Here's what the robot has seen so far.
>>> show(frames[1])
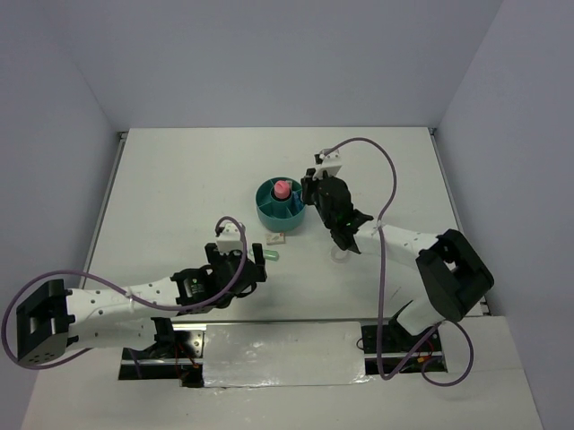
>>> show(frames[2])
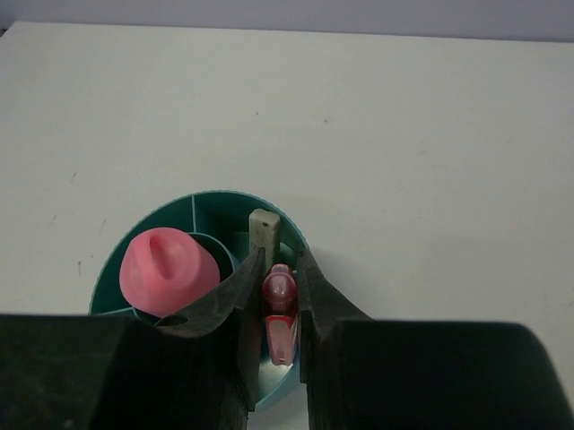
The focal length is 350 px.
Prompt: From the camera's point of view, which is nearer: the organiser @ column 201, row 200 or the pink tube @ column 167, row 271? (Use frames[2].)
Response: The pink tube is closer.

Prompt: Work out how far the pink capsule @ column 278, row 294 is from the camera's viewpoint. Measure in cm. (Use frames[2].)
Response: Estimated at 12.1 cm.

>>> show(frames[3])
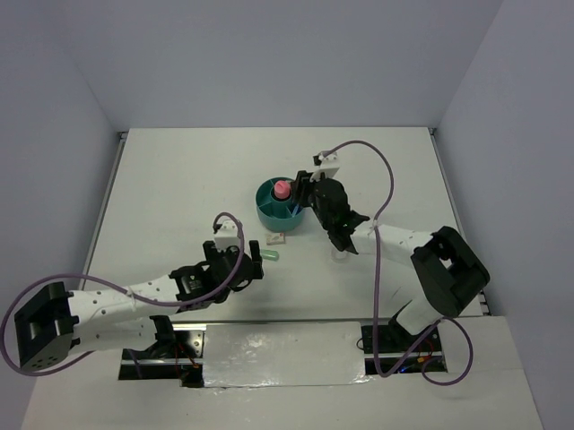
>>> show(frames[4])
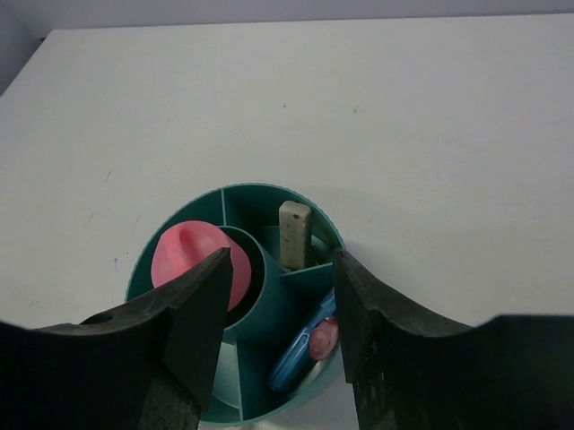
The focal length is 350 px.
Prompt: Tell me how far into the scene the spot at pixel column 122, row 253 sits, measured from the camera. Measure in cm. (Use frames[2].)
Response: Estimated at 23.8 cm.

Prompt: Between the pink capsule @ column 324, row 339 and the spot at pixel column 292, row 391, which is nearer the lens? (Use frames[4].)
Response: The closer one is the pink capsule @ column 324, row 339.

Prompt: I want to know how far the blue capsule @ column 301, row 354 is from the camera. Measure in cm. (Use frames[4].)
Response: Looks like 21.3 cm.

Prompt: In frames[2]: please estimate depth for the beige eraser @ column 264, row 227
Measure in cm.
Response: Close to 23.7 cm.

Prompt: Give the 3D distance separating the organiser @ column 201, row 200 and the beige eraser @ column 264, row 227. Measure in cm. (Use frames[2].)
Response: They're about 5.3 cm apart.

